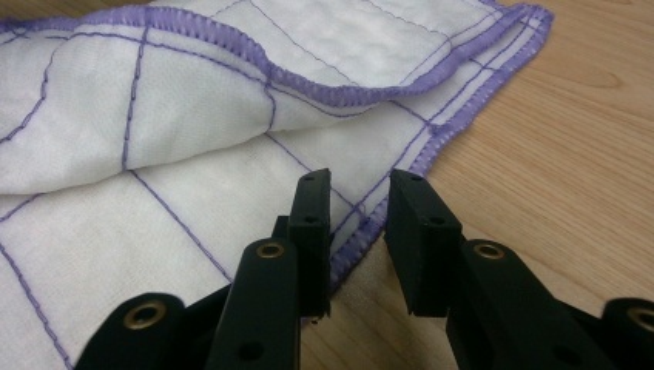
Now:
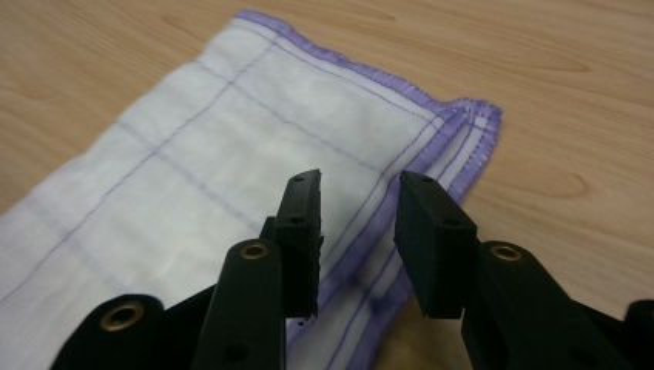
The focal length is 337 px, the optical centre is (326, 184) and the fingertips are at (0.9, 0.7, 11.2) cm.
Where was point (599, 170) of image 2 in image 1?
[631, 72]
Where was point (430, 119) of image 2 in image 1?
[491, 12]
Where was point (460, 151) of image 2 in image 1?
[512, 43]
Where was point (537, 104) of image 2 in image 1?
[584, 20]
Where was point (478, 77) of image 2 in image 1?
out of view
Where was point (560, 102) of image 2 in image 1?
[604, 22]
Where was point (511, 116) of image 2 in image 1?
[560, 28]
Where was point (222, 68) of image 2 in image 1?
out of view
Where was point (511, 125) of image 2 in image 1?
[559, 34]
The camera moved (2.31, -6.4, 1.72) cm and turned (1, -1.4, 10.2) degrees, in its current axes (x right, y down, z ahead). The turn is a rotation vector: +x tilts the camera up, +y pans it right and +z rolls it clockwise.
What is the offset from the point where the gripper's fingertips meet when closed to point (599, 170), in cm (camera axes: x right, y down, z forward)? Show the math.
Match in image 1: (631, 72)
Lens distortion: small
Without the rotation = (631, 72) rotated by (-1, 1.4, -10.2) degrees = (619, 22)
Disparity in y = 22 − 170 = -148 px
Pixels from centre = 22 − 184 = -162 px
Depth = (focal length × move down − pixels from centre × move ahead) ÷ disparity = (337 × (-6.4) − (-162) × 1.72) ÷ (-148) = (-2156.8 − (-278.64)) ÷ (-148) = -1878.16 ÷ (-148) = 12.7 cm
Right of the camera = (x − centre x) × depth ÷ focal length = (599 − 326) × 12.7 ÷ 337 = 10.3 cm
Down from the camera = (y − centre y) × depth ÷ focal length = (170 − 184) × 12.7 ÷ 337 = -0.5 cm
Offset = (right, down, depth) − fingertips = (10.3, -0.5, 12.7) − (0.9, 0.7, 11.2) = (9.4, -1.2, 1.5) cm
Between the fingers? no
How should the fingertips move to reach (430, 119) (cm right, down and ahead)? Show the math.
Match in image 1: (491, 12)
Lens distortion: small
Without the rotation = (491, 12) rotated by (-1, 1.4, -10.2) degrees = (467, -10)
Disparity in y = -10 − 119 = -129 px
Pixels from centre = -10 − 184 = -194 px
Depth = (focal length × move down − pixels from centre × move ahead) ÷ disparity = (337 × (-6.4) − (-194) × 1.72) ÷ (-129) = (-2156.8 − (-333.68)) ÷ (-129) = -1823.12 ÷ (-129) = 14.1 cm
Right of the camera = (x − centre x) × depth ÷ focal length = (430 − 326) × 14.1 ÷ 337 = 4.4 cm
Down from the camera = (y − centre y) × depth ÷ focal length = (119 − 184) × 14.1 ÷ 337 = -2.7 cm
Offset = (right, down, depth) − fingertips = (4.4, -2.7, 14.1) − (0.9, 0.7, 11.2) = (3.5, -3.4, 2.9) cm
Between the fingers? no
